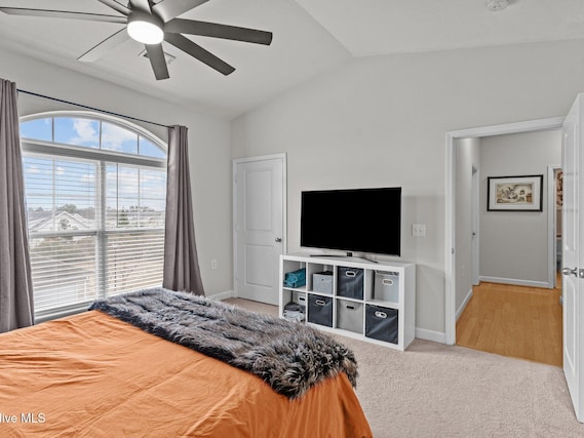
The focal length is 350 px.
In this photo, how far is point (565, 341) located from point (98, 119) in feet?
14.5

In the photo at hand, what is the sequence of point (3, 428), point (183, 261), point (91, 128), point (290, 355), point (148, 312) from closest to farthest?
1. point (3, 428)
2. point (290, 355)
3. point (148, 312)
4. point (91, 128)
5. point (183, 261)

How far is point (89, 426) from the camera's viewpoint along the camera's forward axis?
105 cm

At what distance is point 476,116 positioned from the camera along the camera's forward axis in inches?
127

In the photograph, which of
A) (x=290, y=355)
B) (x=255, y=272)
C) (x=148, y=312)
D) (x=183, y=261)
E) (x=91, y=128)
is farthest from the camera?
(x=255, y=272)

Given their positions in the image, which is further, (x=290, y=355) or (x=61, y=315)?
(x=61, y=315)

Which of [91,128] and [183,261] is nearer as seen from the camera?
[91,128]

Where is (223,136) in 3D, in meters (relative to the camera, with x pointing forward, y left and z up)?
(4.77, 0.95, 1.13)

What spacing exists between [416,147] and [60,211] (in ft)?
11.2

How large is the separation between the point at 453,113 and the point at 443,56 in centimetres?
55

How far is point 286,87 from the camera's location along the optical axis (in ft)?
14.0

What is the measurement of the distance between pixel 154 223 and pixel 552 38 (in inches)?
162

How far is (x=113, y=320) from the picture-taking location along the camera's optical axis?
202 centimetres

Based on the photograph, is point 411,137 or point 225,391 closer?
point 225,391

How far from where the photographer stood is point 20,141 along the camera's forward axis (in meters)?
2.69

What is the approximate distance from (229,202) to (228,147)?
77cm

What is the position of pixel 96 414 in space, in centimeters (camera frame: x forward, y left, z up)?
(111, 63, -63)

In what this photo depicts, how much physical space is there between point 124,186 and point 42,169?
80cm

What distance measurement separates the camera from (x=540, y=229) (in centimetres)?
590

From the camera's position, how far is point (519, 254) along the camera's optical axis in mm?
6028

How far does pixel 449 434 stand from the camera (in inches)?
79.9

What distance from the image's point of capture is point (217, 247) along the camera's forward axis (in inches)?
185

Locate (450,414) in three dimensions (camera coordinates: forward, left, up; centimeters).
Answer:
(222, -98, -122)
